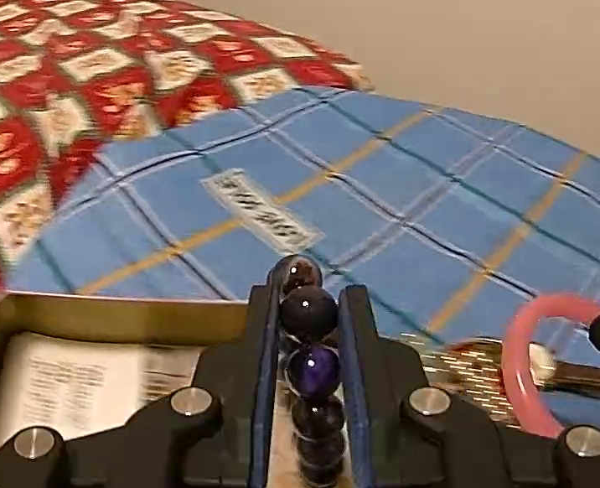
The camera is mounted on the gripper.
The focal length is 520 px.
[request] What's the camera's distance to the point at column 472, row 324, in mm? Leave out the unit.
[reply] 336
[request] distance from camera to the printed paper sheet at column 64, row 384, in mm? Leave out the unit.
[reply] 266
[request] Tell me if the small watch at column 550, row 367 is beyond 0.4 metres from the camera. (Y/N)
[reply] N
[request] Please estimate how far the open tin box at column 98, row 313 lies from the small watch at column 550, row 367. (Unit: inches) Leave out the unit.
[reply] 10.9
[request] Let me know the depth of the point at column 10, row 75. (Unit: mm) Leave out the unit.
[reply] 544
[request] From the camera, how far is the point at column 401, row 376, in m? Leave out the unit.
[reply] 0.090
